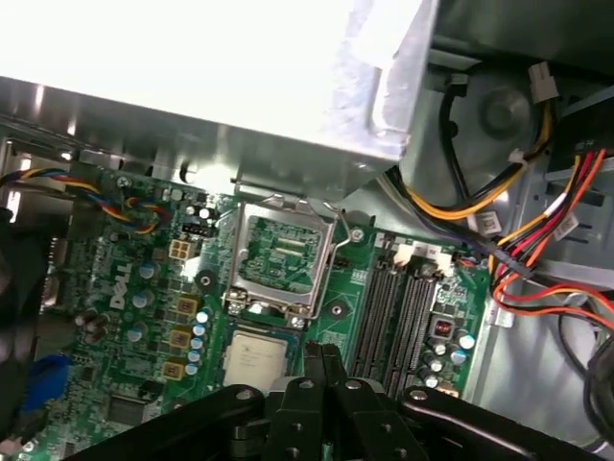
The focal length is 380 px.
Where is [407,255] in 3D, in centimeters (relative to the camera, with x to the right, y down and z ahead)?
(5.3, 0.9, 19.7)

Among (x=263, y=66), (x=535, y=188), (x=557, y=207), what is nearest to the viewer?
(x=263, y=66)

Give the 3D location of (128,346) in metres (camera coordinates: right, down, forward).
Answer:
(-0.100, 0.061, 0.214)

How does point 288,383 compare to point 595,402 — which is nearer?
point 288,383

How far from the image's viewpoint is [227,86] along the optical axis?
0.225 ft

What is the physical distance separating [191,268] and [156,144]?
9.9 cm

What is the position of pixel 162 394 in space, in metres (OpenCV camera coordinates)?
(-0.081, 0.089, 0.215)

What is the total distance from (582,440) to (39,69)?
12.35 inches

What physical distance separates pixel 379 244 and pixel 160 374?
0.14 meters

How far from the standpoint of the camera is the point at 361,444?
0.262 feet

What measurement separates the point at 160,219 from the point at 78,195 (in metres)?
0.04

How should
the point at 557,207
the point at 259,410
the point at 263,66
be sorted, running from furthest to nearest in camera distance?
the point at 557,207 > the point at 259,410 > the point at 263,66

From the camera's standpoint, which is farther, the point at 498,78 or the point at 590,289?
the point at 498,78

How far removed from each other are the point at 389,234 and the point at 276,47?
14.9cm

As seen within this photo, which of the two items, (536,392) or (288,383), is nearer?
(288,383)

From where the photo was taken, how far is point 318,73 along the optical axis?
0.07 metres

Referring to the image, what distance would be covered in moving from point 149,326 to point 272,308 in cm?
7.1

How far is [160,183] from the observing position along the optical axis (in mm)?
210

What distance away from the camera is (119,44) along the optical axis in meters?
0.07

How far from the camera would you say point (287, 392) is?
0.11 metres

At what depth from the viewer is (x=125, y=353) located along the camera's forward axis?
0.702ft

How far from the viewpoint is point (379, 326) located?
0.680 feet

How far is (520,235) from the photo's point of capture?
174 millimetres
